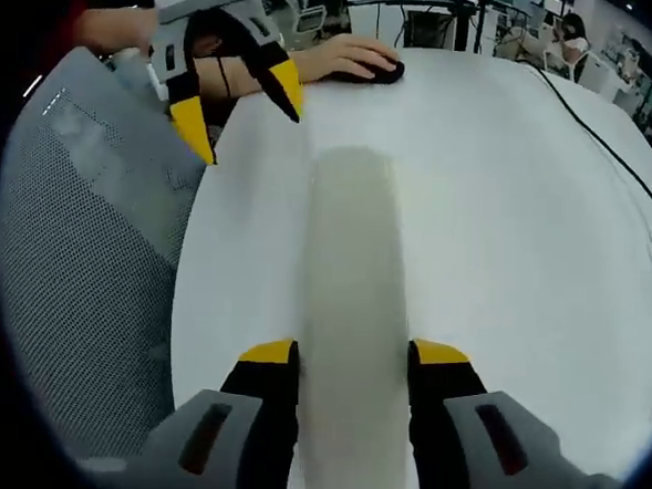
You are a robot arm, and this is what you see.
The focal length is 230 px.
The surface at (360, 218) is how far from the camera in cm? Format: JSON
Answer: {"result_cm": 16.7}
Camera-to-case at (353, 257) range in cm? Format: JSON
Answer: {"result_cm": 15.6}
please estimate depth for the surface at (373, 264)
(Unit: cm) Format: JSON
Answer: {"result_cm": 15.0}
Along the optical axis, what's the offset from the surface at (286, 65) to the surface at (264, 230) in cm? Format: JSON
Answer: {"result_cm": 4.9}
